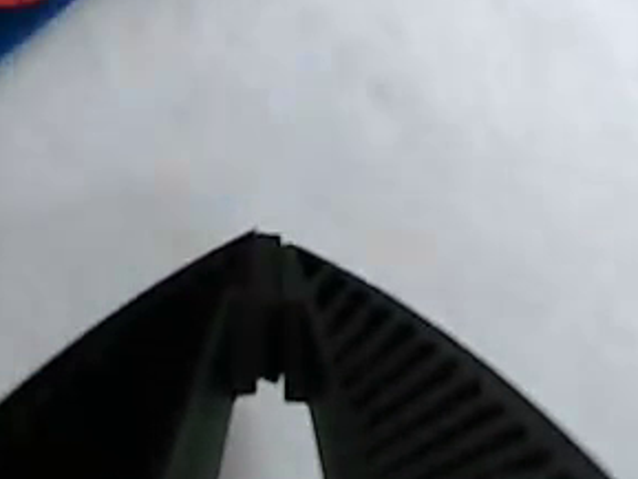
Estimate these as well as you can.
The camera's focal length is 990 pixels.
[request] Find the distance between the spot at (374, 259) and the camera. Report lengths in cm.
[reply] Maybe 15.0 centimeters.
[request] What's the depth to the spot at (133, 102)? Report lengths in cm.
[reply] The camera is 15.1 centimeters from the spot at (133, 102).
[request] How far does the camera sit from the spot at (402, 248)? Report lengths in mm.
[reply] Roughly 150 millimeters from the viewpoint.
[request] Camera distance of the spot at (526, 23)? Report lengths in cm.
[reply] Around 15.0 centimeters.
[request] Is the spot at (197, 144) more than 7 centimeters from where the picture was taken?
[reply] Yes.
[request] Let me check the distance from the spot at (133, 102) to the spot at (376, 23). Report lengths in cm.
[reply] Approximately 3.9 centimeters.
